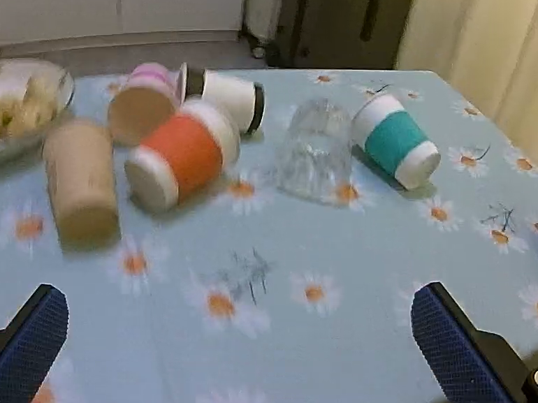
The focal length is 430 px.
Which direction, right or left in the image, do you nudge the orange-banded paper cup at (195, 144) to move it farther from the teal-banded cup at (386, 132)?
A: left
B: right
A

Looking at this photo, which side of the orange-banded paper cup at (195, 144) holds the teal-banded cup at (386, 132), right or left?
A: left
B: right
B

